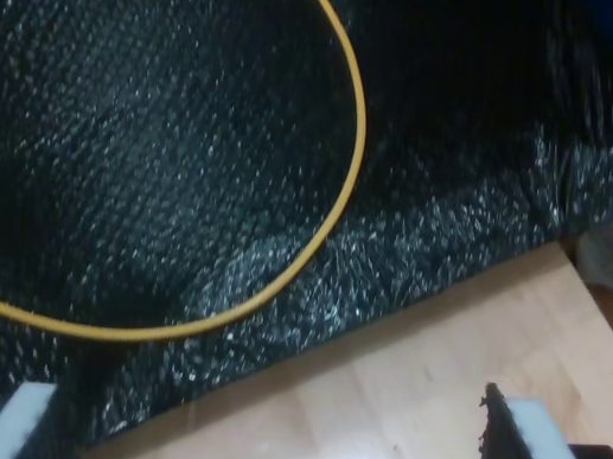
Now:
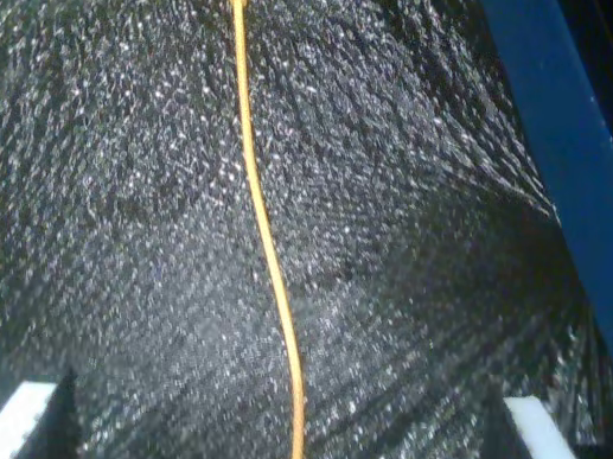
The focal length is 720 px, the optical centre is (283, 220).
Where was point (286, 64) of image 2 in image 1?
out of view
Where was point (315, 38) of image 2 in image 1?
out of view
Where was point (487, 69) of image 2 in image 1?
out of view
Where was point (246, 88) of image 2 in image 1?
out of view
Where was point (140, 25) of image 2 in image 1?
out of view
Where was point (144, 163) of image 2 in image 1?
out of view
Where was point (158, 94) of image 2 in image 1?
out of view
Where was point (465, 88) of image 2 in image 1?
out of view
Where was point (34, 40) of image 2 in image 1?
out of view
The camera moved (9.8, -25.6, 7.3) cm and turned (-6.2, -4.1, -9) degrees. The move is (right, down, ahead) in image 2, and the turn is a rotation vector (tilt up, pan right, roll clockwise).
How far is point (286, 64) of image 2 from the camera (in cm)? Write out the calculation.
Match in image 1: out of view, so can't triangulate
Depth ≈ 48.7 cm
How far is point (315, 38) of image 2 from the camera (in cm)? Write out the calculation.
Match in image 1: out of view, so can't triangulate
Depth ≈ 49.2 cm
